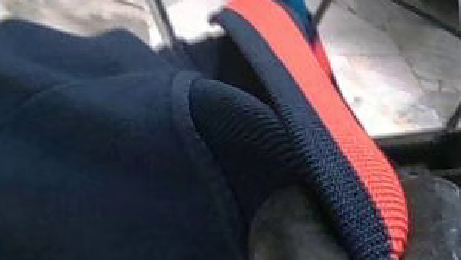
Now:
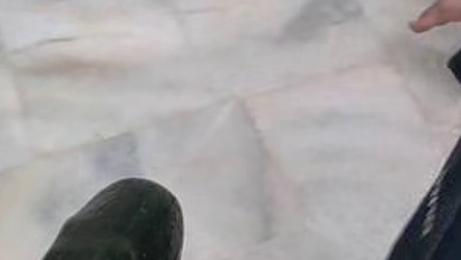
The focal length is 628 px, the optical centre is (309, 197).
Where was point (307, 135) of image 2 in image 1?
out of view
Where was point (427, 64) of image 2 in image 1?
out of view
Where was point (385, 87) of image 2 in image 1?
out of view
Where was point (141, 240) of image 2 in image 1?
on the gripper
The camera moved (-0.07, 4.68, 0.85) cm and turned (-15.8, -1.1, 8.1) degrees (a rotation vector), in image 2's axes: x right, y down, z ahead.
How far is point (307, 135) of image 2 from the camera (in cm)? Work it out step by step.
Same point in image 1: out of view, so can't triangulate
Depth ≈ 94.1 cm
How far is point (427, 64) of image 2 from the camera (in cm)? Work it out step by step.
Same point in image 1: out of view, so can't triangulate
Depth ≈ 104.8 cm
